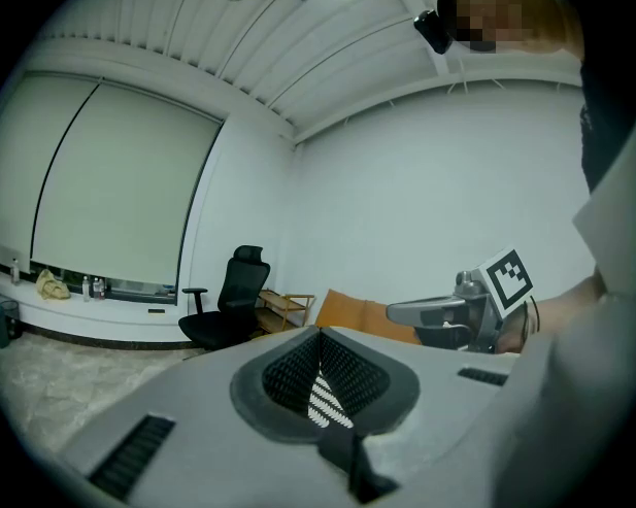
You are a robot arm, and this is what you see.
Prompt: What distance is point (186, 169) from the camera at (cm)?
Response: 116.2 centimetres or so.

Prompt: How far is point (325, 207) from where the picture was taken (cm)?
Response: Approximately 150.7 centimetres.

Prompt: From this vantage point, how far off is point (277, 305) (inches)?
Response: I'd estimate 47.9 inches.

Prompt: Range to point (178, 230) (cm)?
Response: Roughly 119.4 centimetres.

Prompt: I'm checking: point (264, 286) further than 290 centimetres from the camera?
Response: Nope

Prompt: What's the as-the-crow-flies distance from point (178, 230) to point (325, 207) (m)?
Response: Close to 1.468 metres.

